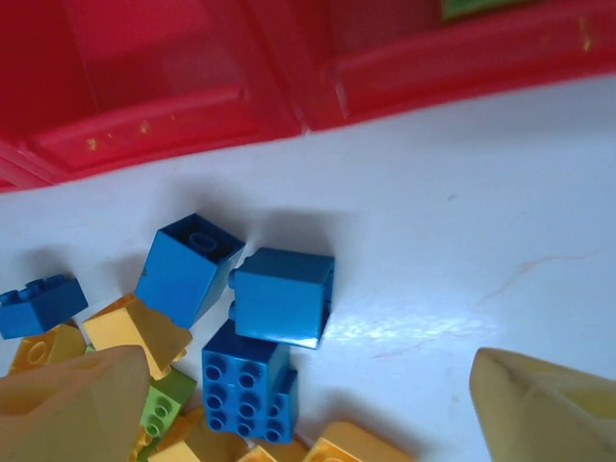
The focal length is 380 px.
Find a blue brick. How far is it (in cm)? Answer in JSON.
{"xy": [193, 255], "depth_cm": 16.4}
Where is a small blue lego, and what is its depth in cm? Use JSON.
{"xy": [283, 288], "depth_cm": 15.7}
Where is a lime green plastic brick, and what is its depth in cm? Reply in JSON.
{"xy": [169, 392], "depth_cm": 21.2}
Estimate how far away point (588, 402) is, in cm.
7.1
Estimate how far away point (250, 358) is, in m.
0.166
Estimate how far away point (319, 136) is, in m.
0.167
